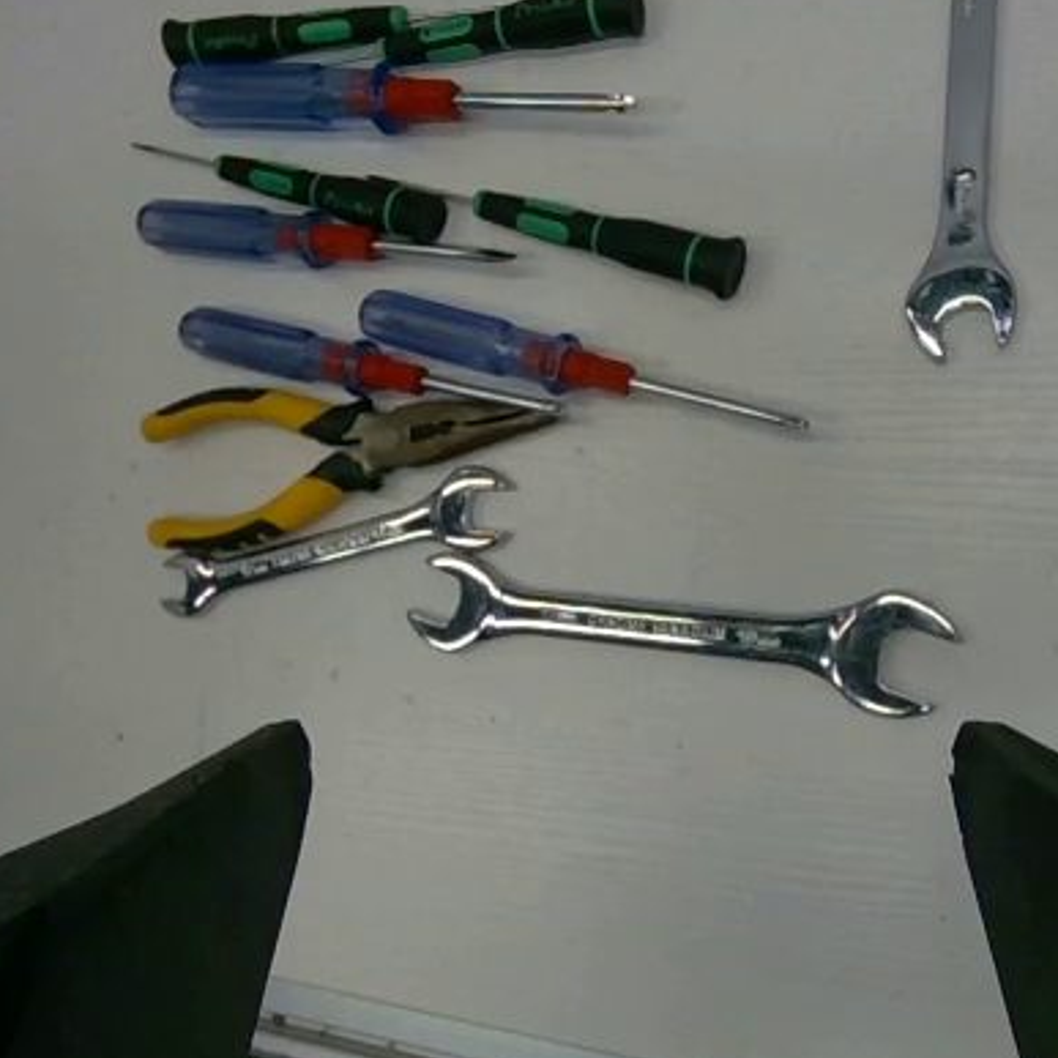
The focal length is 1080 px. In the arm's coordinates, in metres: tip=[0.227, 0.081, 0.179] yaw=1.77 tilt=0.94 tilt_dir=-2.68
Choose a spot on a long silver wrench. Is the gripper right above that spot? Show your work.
Long silver wrench: at (441, 518)
Going straight down, the gripper lands at: (836, 689)
Offset right in the image ≈ -0.133 m
Offset up in the image ≈ 0.058 m
Image right, in the arm's axes = (cos(yaw), sin(yaw)) = (cos(1.77), sin(1.77)) = (-0.198, 0.980)
Image up, in the arm's axes = (-sin(yaw), cos(yaw)) = (-0.980, -0.198)
Move = offset right · image right + offset up · image up = -0.133 · (-0.198, 0.980) + 0.058 · (-0.980, -0.198) = (-0.031, -0.142) m
New position = tip + move = (0.227, 0.081) + (-0.031, -0.142) = (0.196, -0.061) m
Distance to move = √((-0.031)² + (-0.142)²) = 0.145 m
Lined up (within 0.02 m)? 0.145 ≥ 0.02, so no
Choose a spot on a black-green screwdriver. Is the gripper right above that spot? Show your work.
Black-green screwdriver: at (386, 206)
Going straight down, the gripper lands at: (836, 689)
Offset right in the image ≈ -0.146 m
Offset up in the image ≈ 0.164 m
Image right, in the arm's axes = (cos(yaw), sin(yaw)) = (cos(1.77), sin(1.77)) = (-0.198, 0.980)
Image up, in the arm's axes = (-sin(yaw), cos(yaw)) = (-0.980, -0.198)
Move = offset right · image right + offset up · image up = -0.146 · (-0.198, 0.980) + 0.164 · (-0.980, -0.198) = (-0.132, -0.176) m
New position = tip + move = (0.227, 0.081) + (-0.132, -0.176) = (0.095, -0.095) m
Distance to move = √((-0.132)² + (-0.176)²) = 0.220 m
Lined up (within 0.02 m)? 0.220 ≥ 0.02, so no
